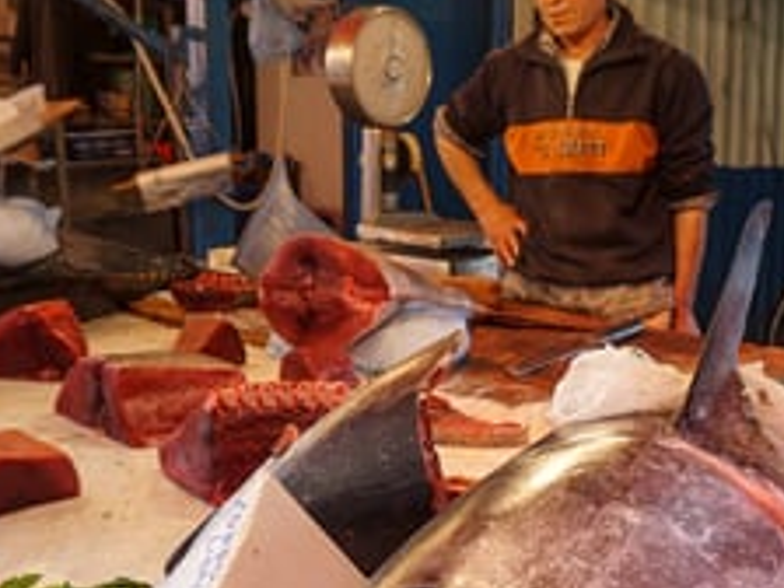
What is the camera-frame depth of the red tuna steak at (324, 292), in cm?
272.7
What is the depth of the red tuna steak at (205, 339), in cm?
301.2
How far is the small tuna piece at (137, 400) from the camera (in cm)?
252.5
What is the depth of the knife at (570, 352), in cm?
307.8
